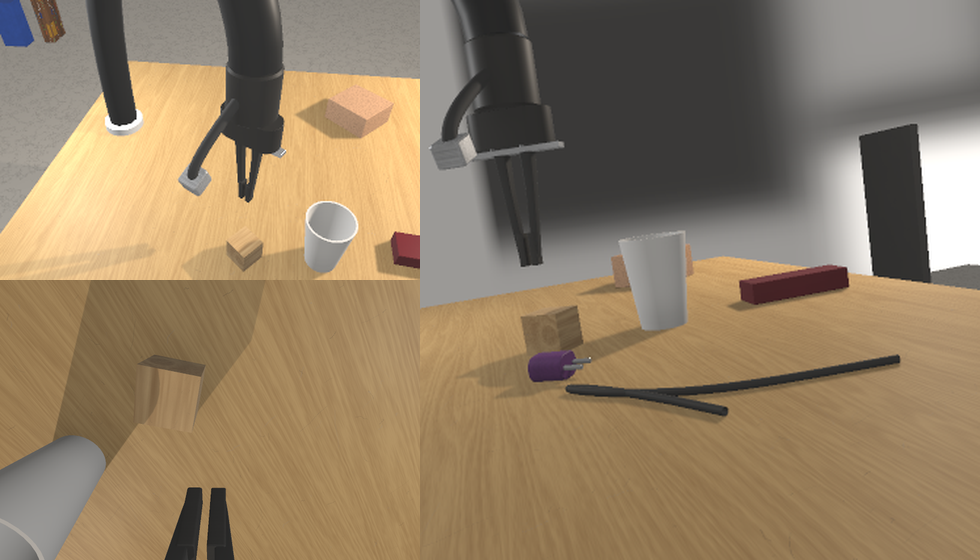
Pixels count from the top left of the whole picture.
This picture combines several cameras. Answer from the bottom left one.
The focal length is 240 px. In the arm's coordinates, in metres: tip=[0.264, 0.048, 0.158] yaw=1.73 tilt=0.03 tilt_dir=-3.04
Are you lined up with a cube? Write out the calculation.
Cube: at (168, 392)
Going straight down, the gripper lands at: (213, 429)
Error right in the image ~ -0.028 m
Error up in the image ~ 0.047 m
Image right, in the arm's axes = (cos(yaw), sin(yaw)) = (cos(1.73), sin(1.73)) = (-0.159, 0.987)
Image up, in the arm's axes = (-sin(yaw), cos(yaw)) = (-0.987, -0.159)
Move = error right * image right + error up * image up = -0.028 * (-0.159, 0.987) + 0.047 * (-0.987, -0.159) = (-0.042, -0.035) m
Target = tip + move = (0.264, 0.048) + (-0.042, -0.035) = (0.222, 0.013) m
Length of the move = sqrt((-0.042)**2 + (-0.035)**2) = 0.055 m
Lined up (within 0.02 m)? 0.055 >= 0.02, so no
